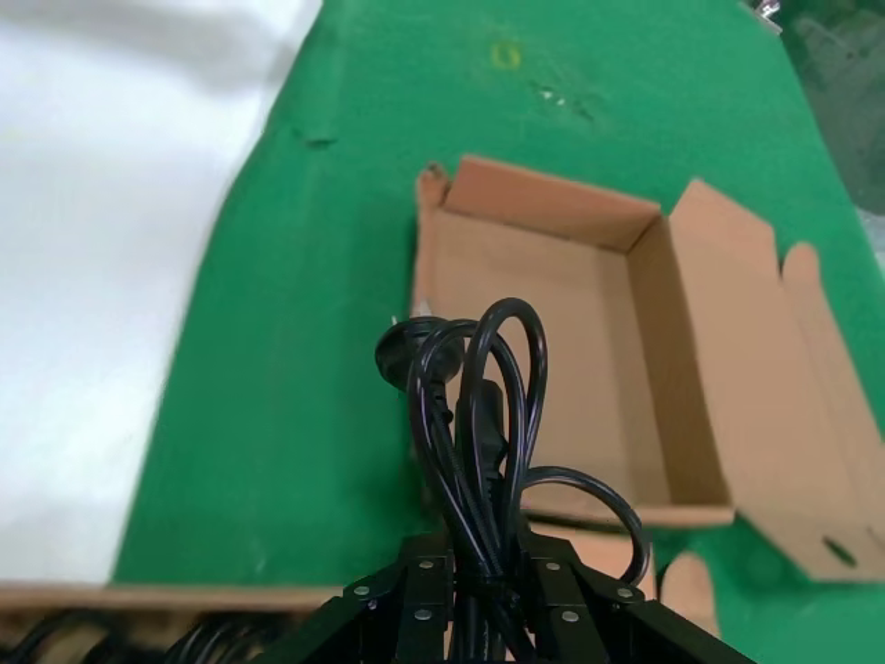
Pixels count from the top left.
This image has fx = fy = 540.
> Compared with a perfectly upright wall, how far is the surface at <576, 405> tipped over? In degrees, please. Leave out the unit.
90
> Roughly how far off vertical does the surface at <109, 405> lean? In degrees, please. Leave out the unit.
89
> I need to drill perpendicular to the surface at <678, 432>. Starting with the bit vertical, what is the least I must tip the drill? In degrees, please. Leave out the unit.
86
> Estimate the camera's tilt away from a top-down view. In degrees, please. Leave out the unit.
32
